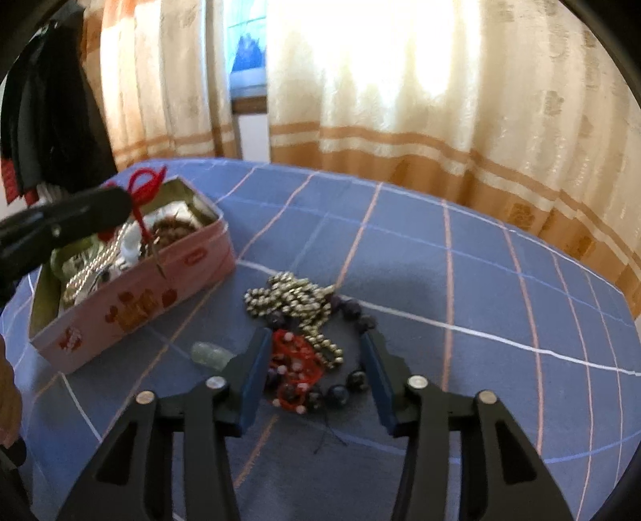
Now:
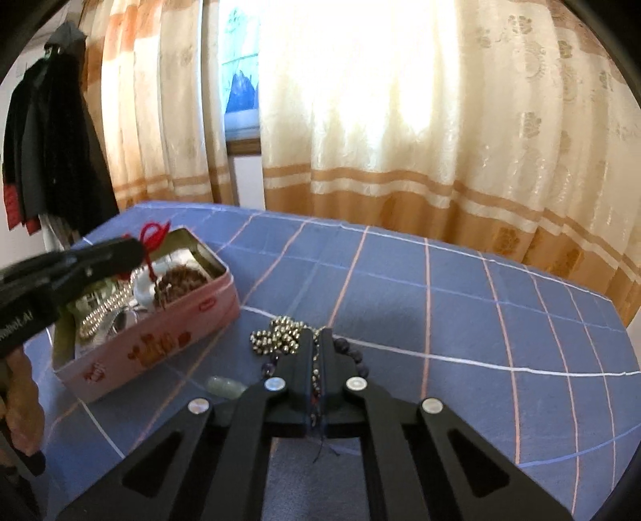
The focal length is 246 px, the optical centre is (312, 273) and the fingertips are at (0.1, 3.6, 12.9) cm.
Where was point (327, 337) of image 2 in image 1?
[335, 299]
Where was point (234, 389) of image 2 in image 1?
[221, 357]
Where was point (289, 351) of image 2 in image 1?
[289, 313]
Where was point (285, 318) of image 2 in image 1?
[286, 274]
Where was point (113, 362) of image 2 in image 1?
[89, 327]
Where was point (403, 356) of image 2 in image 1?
[423, 326]
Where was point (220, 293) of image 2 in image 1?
[211, 244]
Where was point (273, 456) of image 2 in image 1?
[264, 443]
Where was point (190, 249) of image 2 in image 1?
[185, 202]
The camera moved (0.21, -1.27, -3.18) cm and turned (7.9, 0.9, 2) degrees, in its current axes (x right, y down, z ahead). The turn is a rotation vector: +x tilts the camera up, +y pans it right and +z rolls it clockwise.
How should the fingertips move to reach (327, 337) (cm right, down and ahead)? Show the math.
Same point in image 1: (335, 299)
Lens distortion: small
With the camera's turn undone = (335, 299) rotated by (-7.9, -0.9, -2) degrees = (333, 333)
Shift in x = 333 − 327 = 6 px, too small to triangulate
Depth by eye ≈ 11.5 cm
Right of the camera = (x − centre x) × depth / focal length = (327 − 312) × 11.5 / 246 = 0.7 cm
Down from the camera = (y − centre y) × depth / focal length = (337 − 273) × 11.5 / 246 = 3.0 cm
Offset = (right, down, depth) − fingertips = (0.7, 3.0, 11.5) − (0.1, 3.6, 12.9) = (0.6, -0.6, -1.4) cm
Between the fingers? yes
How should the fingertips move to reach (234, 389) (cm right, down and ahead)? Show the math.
Same point in image 1: (221, 357)
Lens distortion: too large to triangulate
Depth by eye ≈ 16.3 cm
Right of the camera ≈ -5.9 cm
Down from the camera ≈ 8.6 cm
Offset = (right, down, depth) − fingertips = (-5.9, 8.6, 16.3) − (0.1, 3.6, 12.9) = (-6.0, 5.0, 3.4) cm
Between the fingers? no
